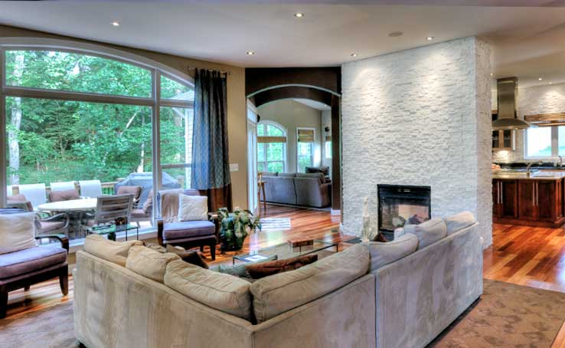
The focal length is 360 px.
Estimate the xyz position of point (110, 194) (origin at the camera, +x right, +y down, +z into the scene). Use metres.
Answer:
(-2.49, 0.29, 5.22)

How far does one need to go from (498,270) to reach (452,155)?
1647mm

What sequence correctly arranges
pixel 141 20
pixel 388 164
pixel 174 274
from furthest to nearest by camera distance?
pixel 388 164, pixel 141 20, pixel 174 274

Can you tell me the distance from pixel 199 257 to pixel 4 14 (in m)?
3.56

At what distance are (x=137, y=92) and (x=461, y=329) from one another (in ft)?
16.5

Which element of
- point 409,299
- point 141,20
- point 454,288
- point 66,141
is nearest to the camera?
point 409,299

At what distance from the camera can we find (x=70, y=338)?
9.43ft

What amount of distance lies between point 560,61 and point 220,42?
599 centimetres

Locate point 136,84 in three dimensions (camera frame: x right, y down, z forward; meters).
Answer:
(-2.18, -1.33, 5.37)

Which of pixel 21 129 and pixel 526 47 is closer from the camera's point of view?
pixel 21 129

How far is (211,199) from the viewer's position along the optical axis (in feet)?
19.6

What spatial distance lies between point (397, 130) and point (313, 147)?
26.6ft

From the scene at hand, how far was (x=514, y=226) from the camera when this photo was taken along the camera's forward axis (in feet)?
21.7

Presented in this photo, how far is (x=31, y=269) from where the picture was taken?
339 centimetres

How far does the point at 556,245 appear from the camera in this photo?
5238 mm

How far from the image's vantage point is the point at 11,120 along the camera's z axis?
4.36m

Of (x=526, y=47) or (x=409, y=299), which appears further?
(x=526, y=47)

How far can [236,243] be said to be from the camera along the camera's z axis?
543 cm

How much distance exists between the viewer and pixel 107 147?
16.9 ft

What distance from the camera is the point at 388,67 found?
571 centimetres

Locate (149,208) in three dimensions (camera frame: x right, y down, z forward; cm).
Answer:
(-206, 53, 558)

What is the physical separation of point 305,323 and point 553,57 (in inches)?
270
